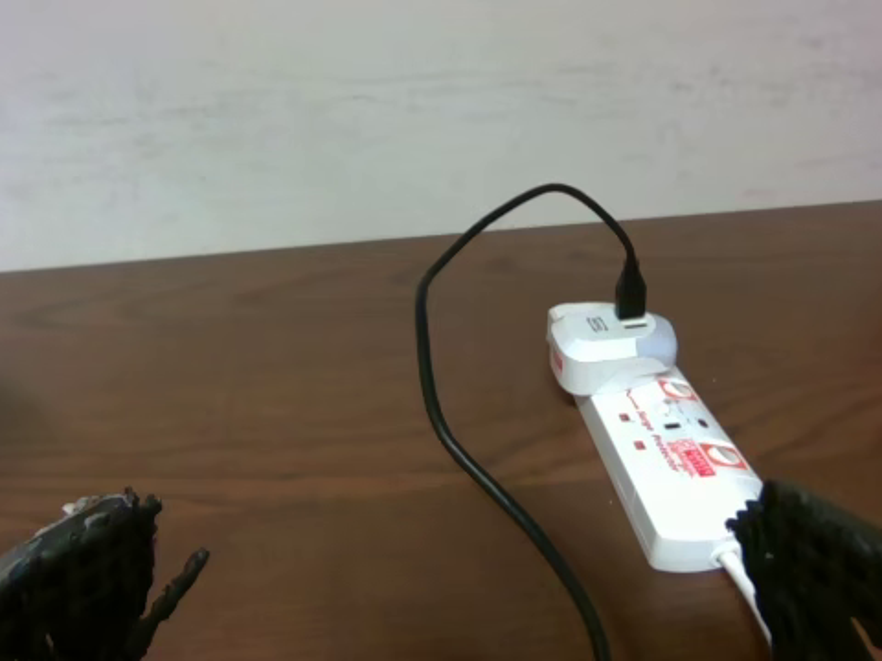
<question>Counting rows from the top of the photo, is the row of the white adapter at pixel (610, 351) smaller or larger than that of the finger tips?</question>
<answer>Smaller.</answer>
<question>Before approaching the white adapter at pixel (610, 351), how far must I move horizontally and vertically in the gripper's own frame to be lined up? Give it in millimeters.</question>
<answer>98 to the right; 82 down</answer>
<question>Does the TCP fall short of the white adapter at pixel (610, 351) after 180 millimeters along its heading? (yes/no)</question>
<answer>Yes.</answer>
